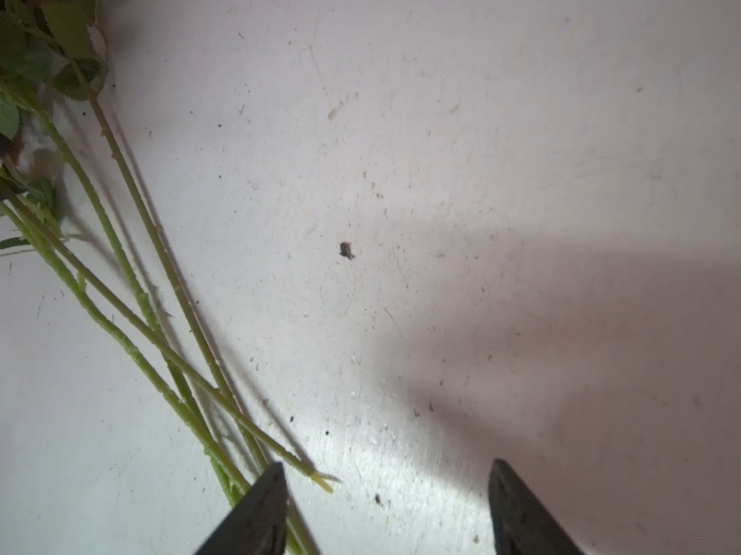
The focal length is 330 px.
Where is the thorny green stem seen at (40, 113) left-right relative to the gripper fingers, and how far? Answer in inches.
9.7 in to the left
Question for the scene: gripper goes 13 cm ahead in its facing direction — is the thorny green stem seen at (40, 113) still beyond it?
Yes
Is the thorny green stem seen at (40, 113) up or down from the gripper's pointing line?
Up
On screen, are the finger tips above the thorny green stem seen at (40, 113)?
No
